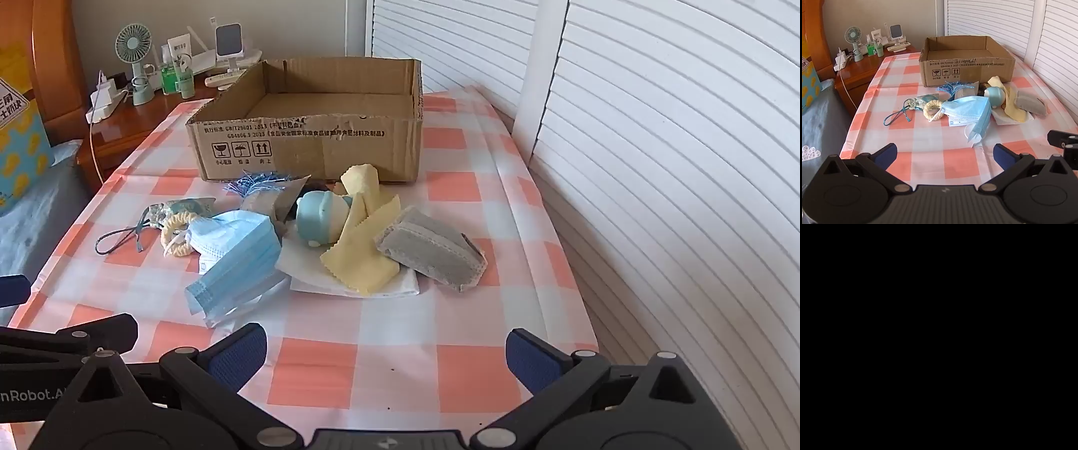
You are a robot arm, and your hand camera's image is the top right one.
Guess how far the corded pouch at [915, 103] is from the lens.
The estimated depth of the corded pouch at [915, 103] from the camera is 32 cm.
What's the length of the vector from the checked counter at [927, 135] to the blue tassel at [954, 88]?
The direct distance between the checked counter at [927, 135] and the blue tassel at [954, 88] works out to 15 cm.
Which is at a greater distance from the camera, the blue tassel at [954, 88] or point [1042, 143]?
Of the blue tassel at [954, 88] and point [1042, 143], the one farther from the camera is the blue tassel at [954, 88].
